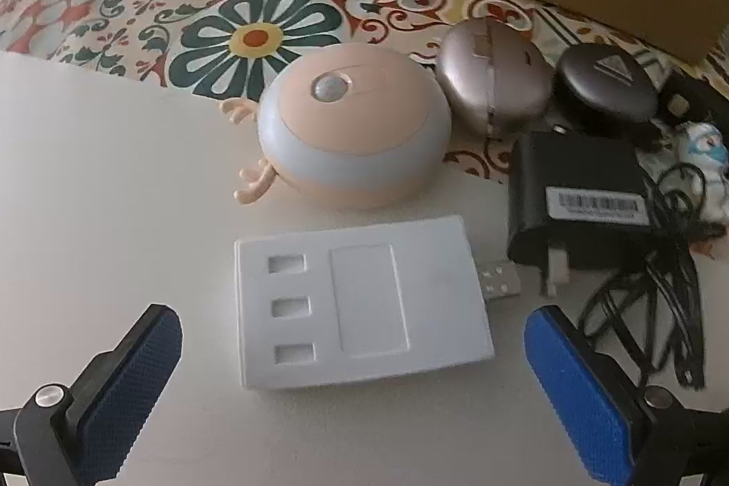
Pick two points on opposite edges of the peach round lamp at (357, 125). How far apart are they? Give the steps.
Physical span ≈ 6.9 cm
Edges: (258, 125), (450, 125)
Span in pixels = 450 - 258 = 192 px
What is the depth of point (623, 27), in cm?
20.9
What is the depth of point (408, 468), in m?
0.109
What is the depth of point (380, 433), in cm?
11.5
